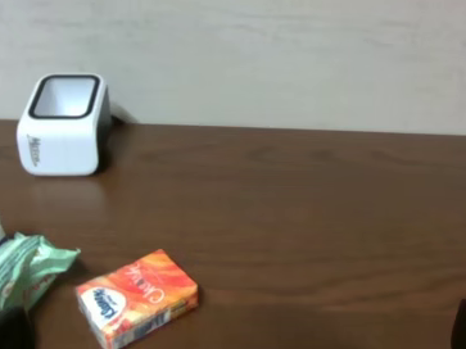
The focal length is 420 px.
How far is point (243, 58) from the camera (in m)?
0.567
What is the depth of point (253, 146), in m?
0.560
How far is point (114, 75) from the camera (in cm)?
58.5
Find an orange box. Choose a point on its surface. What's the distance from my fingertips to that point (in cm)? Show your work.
Where the fingertips would meet: pixel (235, 343), depth ≈ 9.5 cm
Orange box: pixel (132, 299), depth ≈ 28.6 cm
Ahead = object depth - fingertip depth = 28.6 - 9.5 = 19.1 cm
Right of the fingertips ≈ -7.1 cm
Down from the fingertips ≈ 4.0 cm
Straight-line distance = √(ahead² + right² + down²) = √(19.1² + (-7.1)² + 4.0²) = 20.8 cm
